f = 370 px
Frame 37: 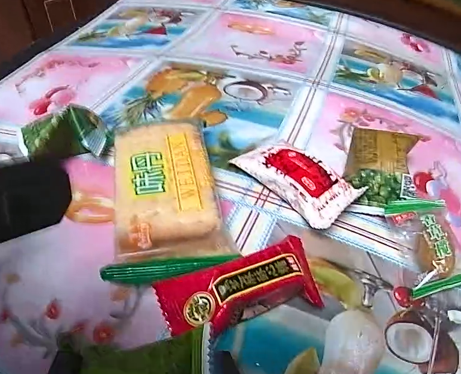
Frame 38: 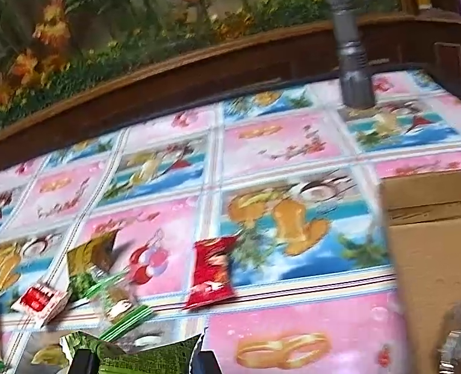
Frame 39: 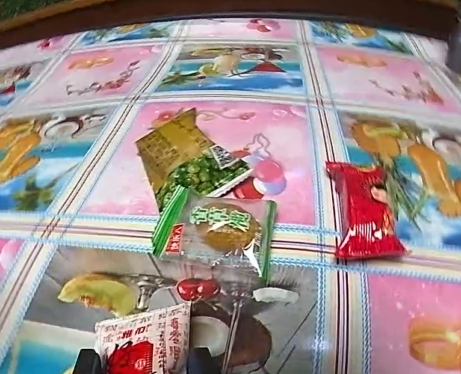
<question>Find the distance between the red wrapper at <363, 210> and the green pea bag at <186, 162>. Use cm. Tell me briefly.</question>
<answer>Best guess: 8.6cm.</answer>
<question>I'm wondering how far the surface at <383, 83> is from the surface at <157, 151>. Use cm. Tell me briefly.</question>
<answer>About 23.1cm, straight-line.</answer>
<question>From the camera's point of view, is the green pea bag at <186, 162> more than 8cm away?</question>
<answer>Yes.</answer>
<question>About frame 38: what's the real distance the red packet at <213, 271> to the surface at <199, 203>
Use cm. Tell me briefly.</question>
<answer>They're about 11.6cm apart.</answer>
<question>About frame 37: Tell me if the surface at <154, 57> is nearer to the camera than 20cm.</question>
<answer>No.</answer>
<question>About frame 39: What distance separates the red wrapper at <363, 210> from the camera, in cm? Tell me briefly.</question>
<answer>15.8cm.</answer>
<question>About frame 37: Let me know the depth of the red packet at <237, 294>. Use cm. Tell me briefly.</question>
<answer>Looks like 13.5cm.</answer>
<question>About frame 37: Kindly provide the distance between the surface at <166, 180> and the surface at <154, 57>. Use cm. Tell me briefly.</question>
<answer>Around 20.4cm, point to point.</answer>
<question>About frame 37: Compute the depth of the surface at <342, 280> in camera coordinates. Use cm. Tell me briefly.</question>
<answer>I'd say 15.9cm.</answer>
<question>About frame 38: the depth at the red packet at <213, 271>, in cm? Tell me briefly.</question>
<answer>About 23.3cm from the camera.</answer>
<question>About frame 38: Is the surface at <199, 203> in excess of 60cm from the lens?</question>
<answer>No.</answer>
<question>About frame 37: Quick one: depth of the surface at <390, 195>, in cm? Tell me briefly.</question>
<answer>18.4cm.</answer>
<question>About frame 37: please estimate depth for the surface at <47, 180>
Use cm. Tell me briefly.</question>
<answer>Around 8.3cm.</answer>
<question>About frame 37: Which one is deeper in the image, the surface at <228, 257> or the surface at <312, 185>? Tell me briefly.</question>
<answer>I'd go with the surface at <312, 185>.</answer>
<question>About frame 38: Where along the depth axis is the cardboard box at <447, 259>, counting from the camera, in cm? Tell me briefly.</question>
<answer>About 21.1cm.</answer>
